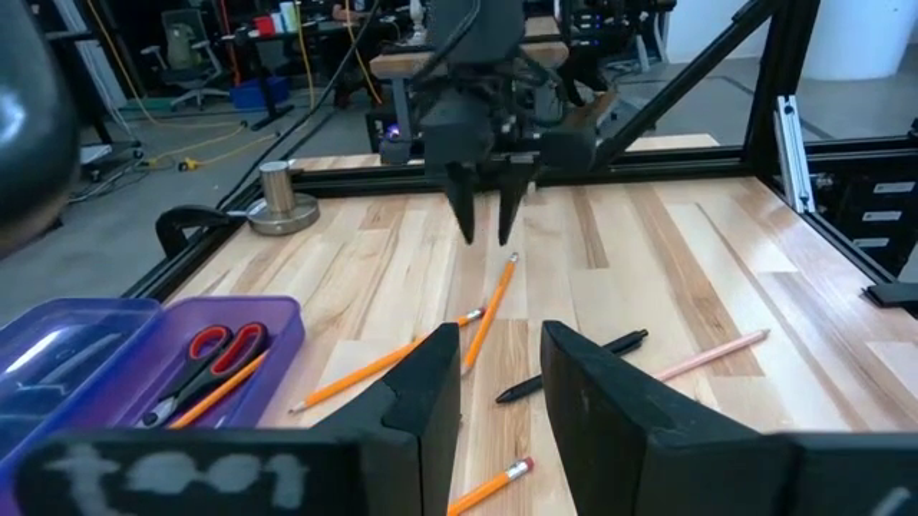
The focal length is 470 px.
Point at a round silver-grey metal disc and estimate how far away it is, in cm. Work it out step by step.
Position in the image: (276, 224)
Edges: (250, 220), (318, 210)
Span in the image = √((318 - 250)² + (220 - 210)²) = 69 px
Physical span ≈ 9.0 cm
Depth = focal length · physical span / span in the image = 470 · 9.0 / 69 = 61.3 cm
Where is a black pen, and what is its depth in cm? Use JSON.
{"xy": [628, 341], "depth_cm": 38.6}
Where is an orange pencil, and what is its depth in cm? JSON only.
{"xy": [514, 257], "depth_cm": 52.3}
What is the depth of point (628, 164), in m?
0.68
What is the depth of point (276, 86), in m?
4.14
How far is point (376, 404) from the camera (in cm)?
6.6
